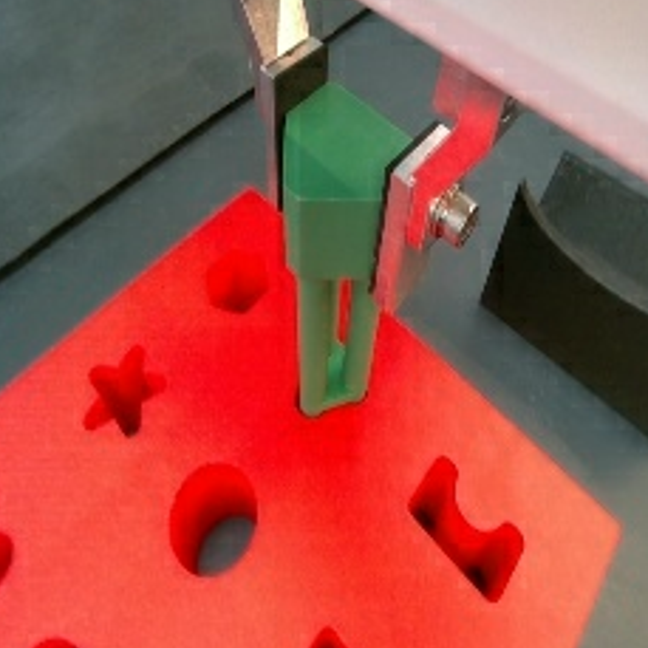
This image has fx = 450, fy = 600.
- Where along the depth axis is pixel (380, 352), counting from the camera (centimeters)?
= 21.7
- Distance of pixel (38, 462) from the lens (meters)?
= 0.188
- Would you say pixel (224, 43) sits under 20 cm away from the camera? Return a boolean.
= false
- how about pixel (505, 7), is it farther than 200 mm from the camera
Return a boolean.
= false
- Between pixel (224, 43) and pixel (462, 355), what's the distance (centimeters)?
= 28.9
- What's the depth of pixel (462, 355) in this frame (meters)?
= 0.277
